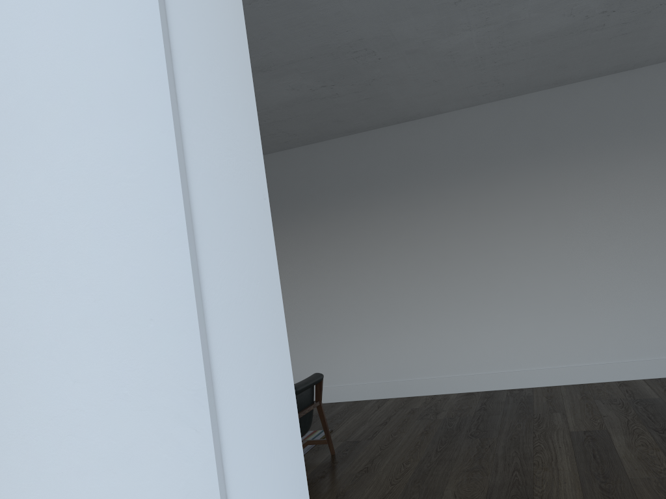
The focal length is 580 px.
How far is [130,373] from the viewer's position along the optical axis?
149 centimetres

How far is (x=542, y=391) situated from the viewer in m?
6.08

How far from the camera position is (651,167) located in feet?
19.7

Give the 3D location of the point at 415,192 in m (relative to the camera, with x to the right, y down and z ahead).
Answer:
(0.97, -0.67, 6.82)

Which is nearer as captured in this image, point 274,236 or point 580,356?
point 580,356

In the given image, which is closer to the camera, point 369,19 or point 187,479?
point 187,479

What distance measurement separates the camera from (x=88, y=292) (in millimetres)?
1542

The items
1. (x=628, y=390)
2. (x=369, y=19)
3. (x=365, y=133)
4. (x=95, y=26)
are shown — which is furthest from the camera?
(x=365, y=133)

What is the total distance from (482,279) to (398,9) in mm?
3473

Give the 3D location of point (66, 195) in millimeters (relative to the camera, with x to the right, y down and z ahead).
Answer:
(-726, -146, 1572)

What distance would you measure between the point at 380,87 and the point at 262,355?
15.4 feet

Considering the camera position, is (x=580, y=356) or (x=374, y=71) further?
(x=580, y=356)

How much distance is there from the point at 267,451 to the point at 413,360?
19.0 feet

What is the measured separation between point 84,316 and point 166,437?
0.39 m

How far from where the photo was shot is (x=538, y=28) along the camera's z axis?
4.67 m

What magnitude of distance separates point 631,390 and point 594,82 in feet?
10.6

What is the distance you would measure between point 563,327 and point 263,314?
5708 millimetres

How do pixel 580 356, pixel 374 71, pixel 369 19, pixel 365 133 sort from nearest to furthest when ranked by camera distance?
pixel 369 19 → pixel 374 71 → pixel 580 356 → pixel 365 133

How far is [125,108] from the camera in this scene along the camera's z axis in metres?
1.51

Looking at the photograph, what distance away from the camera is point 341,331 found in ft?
23.2

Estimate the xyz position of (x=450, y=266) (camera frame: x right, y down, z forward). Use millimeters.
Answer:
(1357, 199, 6665)

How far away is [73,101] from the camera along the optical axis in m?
1.57

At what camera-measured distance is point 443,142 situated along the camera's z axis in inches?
264
